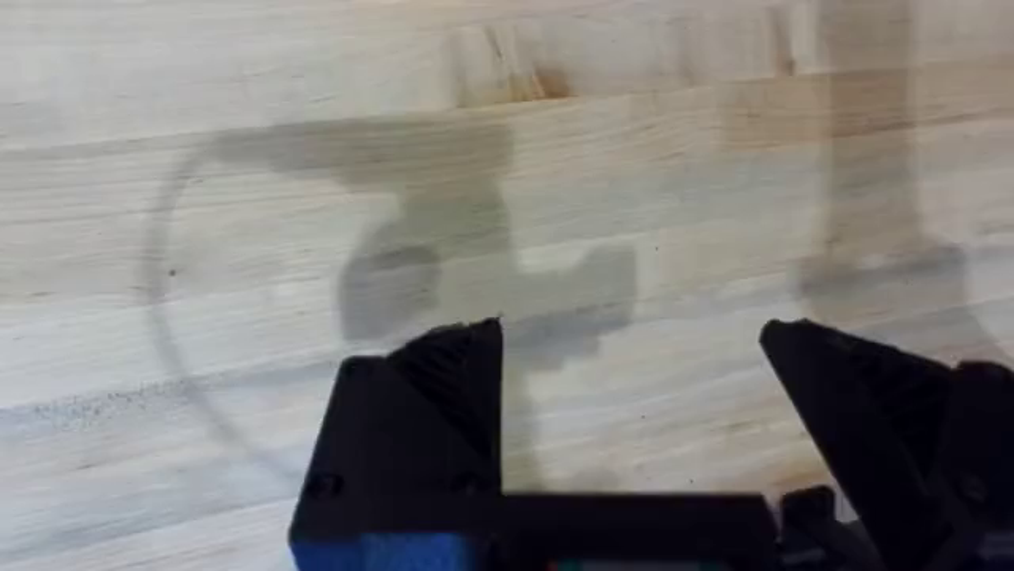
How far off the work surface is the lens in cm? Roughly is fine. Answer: 36
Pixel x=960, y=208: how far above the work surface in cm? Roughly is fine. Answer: 0
